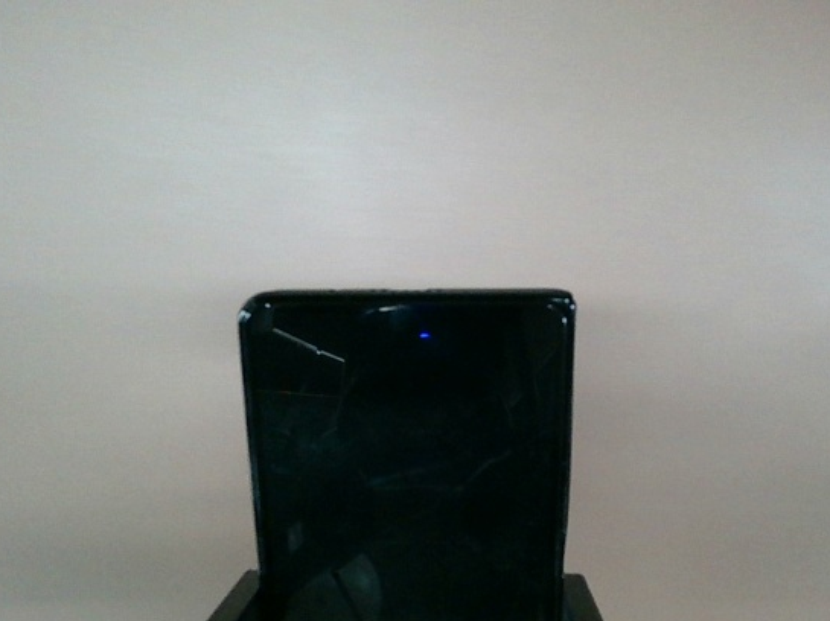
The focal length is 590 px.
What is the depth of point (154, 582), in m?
0.316
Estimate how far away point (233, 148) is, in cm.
27.2
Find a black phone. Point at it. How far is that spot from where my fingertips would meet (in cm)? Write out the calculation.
Where the fingertips would meet: at (414, 595), depth ≈ 16.4 cm
Black phone: at (410, 411), depth ≈ 12.5 cm
Forward = object depth - fingertip depth = 12.5 - 16.4 = -3.9 cm
Right of the fingertips ≈ 0.2 cm
Down from the fingertips ≈ -5.4 cm
Straight-line distance = √(forward² + right² + down²) = √((-3.9)² + 0.2² + (-5.4)²) = 6.7 cm
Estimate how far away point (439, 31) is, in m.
0.271
